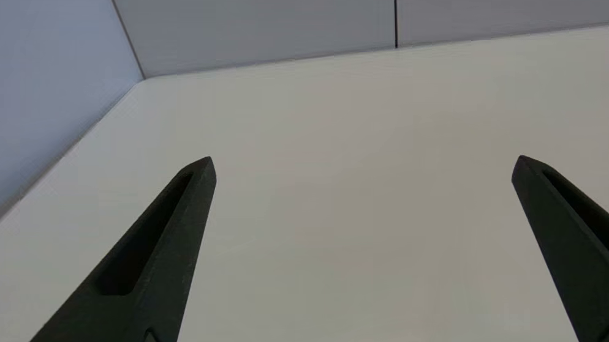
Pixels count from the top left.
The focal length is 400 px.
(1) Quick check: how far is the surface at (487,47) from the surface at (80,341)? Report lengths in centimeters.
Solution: 61.5 centimeters
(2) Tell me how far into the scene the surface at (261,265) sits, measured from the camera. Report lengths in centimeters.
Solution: 28.2 centimeters
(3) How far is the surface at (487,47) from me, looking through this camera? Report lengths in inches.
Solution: 22.0 inches
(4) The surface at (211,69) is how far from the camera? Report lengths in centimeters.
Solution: 65.3 centimeters
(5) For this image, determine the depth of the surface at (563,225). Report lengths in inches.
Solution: 3.5 inches
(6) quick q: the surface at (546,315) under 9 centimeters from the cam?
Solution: no
